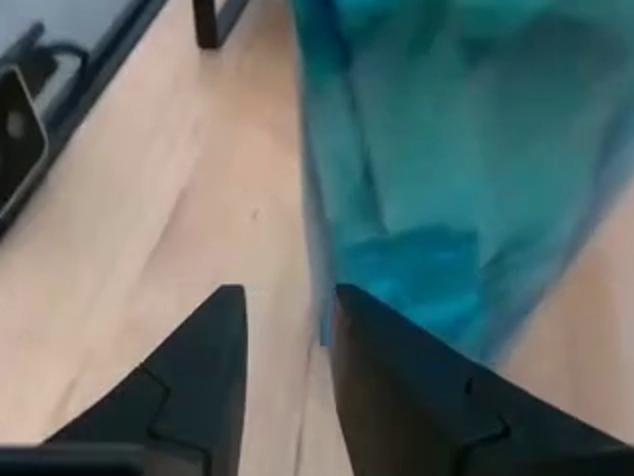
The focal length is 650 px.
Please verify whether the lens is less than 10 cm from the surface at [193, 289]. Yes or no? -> no
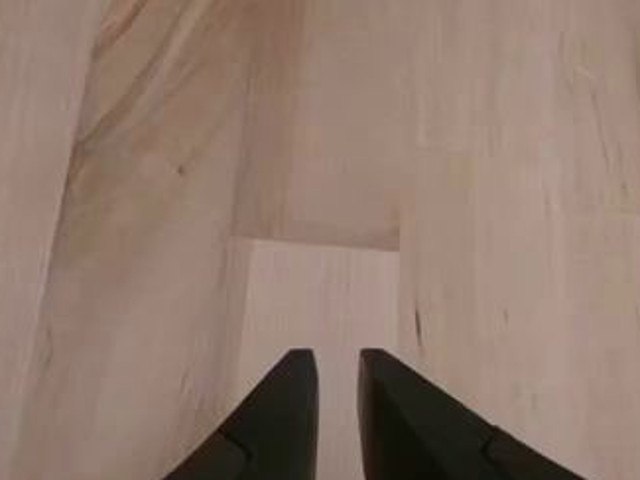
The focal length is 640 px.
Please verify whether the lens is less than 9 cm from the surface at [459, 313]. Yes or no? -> no
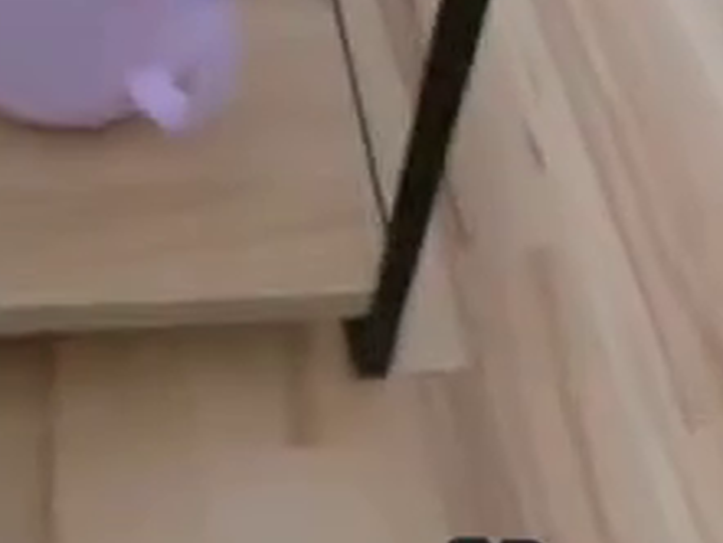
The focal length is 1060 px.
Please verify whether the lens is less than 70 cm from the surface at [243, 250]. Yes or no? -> yes
